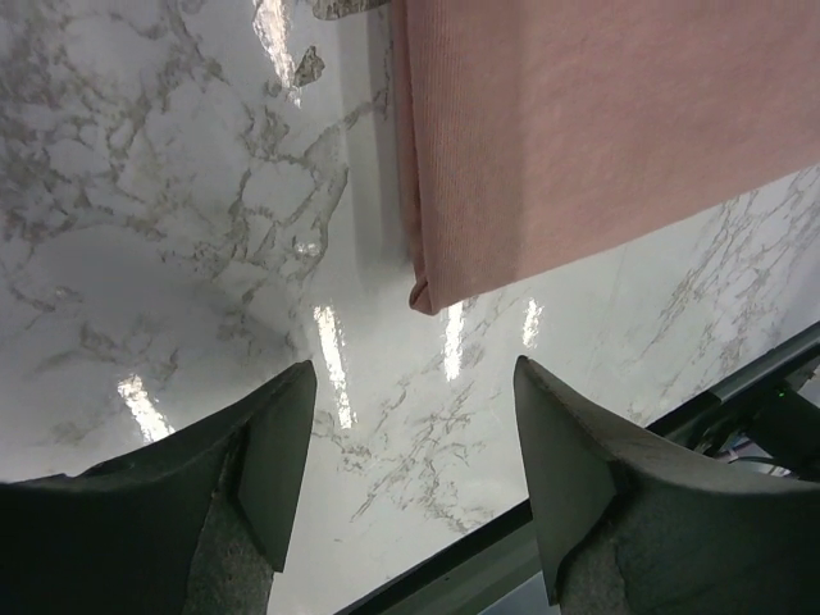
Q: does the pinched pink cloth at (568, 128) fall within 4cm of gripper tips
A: no
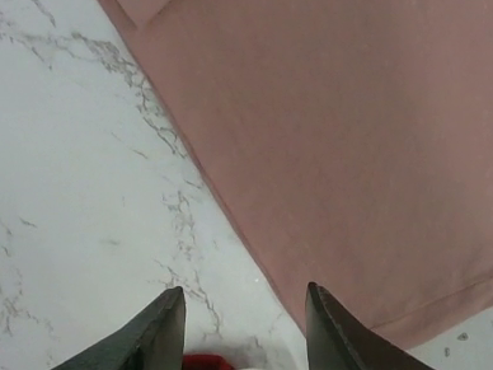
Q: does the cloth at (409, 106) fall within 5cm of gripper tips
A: no
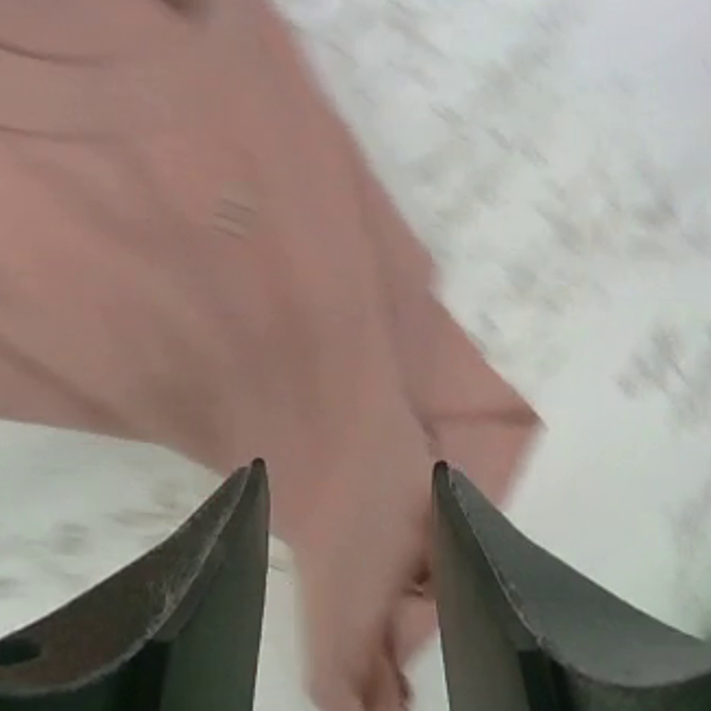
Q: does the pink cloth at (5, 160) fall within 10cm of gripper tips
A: no
